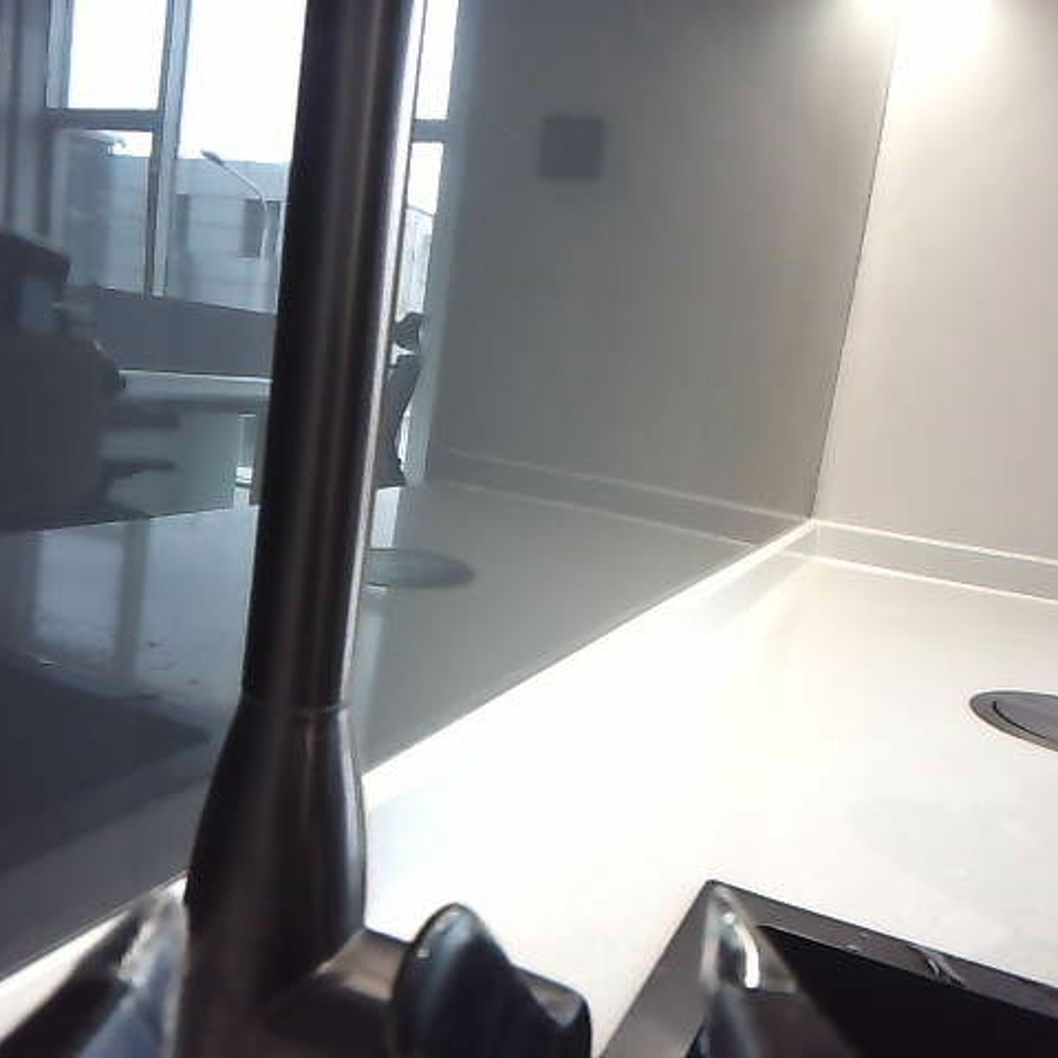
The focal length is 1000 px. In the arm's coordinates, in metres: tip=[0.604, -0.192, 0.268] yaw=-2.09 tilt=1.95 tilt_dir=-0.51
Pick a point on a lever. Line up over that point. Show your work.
Lever: at (479, 1003)
Spot straight below the gripper: below the picture
Error right in the picture ≈ 0.001 m
Error up in the picture ≈ 0.048 m
Picture right, in the arm's axes = (cos(yaw), sin(yaw)) = (cos(-2.09), sin(-2.09)) = (-0.496, -0.868)
Picture up, in the arm's axes = (-sin(yaw), cos(yaw)) = (0.868, -0.496)
Move = error right * picture right + error up * picture up = 0.001 * (-0.496, -0.868) + 0.048 * (0.868, -0.496) = (0.041, -0.025) m
Goal = tip + move = (0.604, -0.192) + (0.041, -0.025) = (0.645, -0.217) m
Length of the move = sqrt(0.041^2 + (-0.025)^2) = 0.048 m
Lined up before moving (within 0.02 m)? 0.048 >= 0.02, so no
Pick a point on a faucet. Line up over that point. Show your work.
Faucet: at (311, 508)
Spot straight below the gripper: below the picture
Error right in the picture ≈ -0.036 m
Error up in the picture ≈ 0.106 m
Picture right, in the arm's axes = (cos(yaw), sin(yaw)) = (cos(-2.09), sin(-2.09)) = (-0.496, -0.868)
Picture up, in the arm's axes = (-sin(yaw), cos(yaw)) = (0.868, -0.496)
Move = error right * picture right + error up * picture up = -0.036 * (-0.496, -0.868) + 0.106 * (0.868, -0.496) = (0.110, -0.021) m
Goal = tip + move = (0.604, -0.192) + (0.110, -0.021) = (0.714, -0.213) m
Length of the move = sqrt(0.110^2 + (-0.021)^2) = 0.112 m
Lined up before moving (within 0.02 m)? 0.112 >= 0.02, so no
